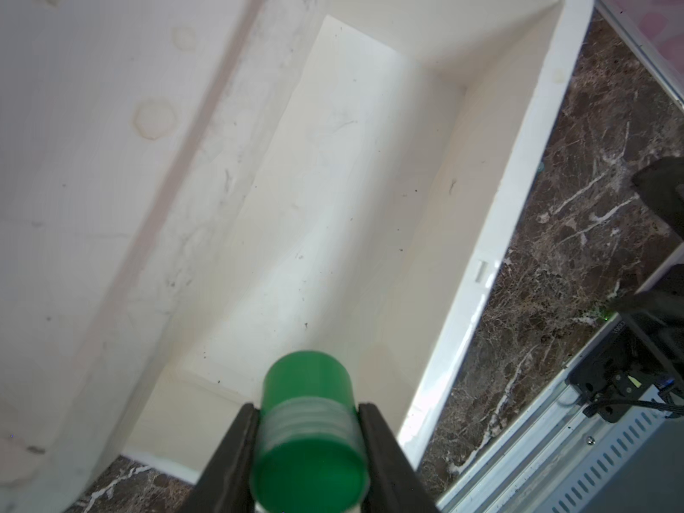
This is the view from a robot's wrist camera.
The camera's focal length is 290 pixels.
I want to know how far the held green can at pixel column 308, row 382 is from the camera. ~3.3 in
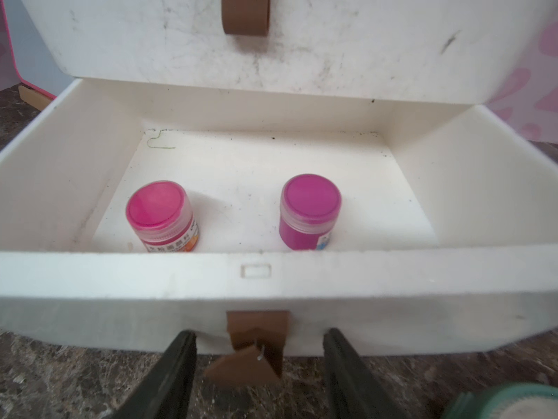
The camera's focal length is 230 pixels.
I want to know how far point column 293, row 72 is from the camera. ~5.0 in
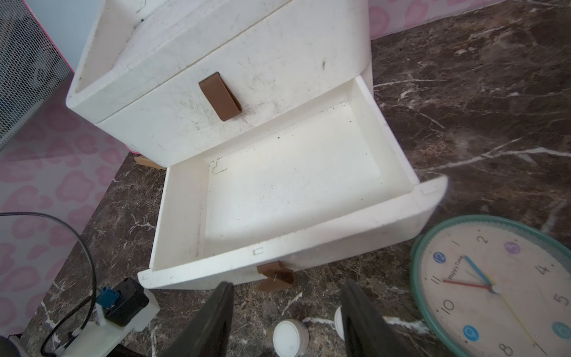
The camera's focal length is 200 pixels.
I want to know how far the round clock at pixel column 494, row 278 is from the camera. ~7.0 in
